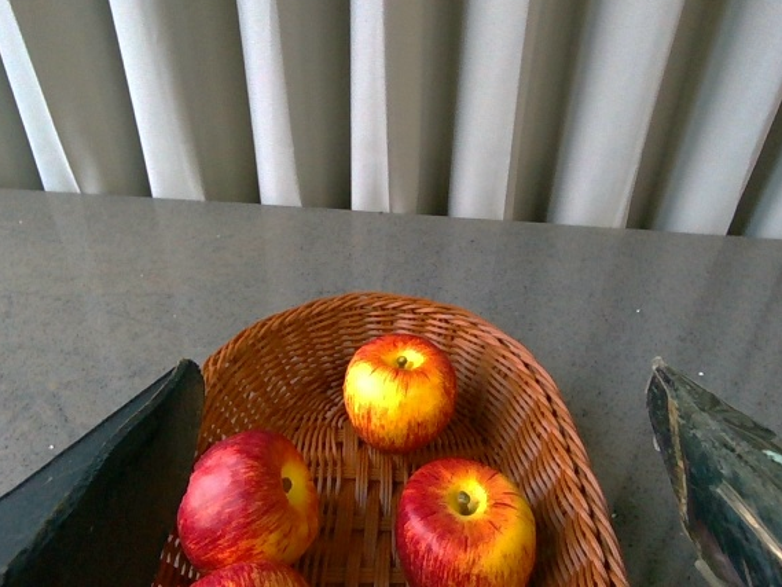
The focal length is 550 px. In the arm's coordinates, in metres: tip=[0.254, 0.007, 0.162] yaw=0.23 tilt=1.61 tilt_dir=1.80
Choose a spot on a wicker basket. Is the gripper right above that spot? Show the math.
Wicker basket: at (557, 443)
Where the gripper would land: below the image
Error right in the image ≈ 0.101 m
Error up in the image ≈ 0.143 m
Image right, in the arm's axes = (cos(yaw), sin(yaw)) = (cos(0.23), sin(0.23)) = (0.974, 0.228)
Image up, in the arm's axes = (-sin(yaw), cos(yaw)) = (-0.228, 0.974)
Move = error right * image right + error up * image up = 0.101 * (0.974, 0.228) + 0.143 * (-0.228, 0.974) = (0.066, 0.162) m
Goal = tip + move = (0.254, 0.007) + (0.066, 0.162) = (0.320, 0.169) m
Distance to move = sqrt(0.066^2 + 0.162^2) = 0.175 m
Lined up (within 0.02 m)? 0.175 >= 0.02, so no
